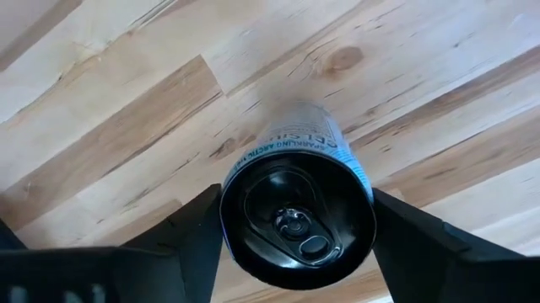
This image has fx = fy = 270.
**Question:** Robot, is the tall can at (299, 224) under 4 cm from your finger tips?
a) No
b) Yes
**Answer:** b)

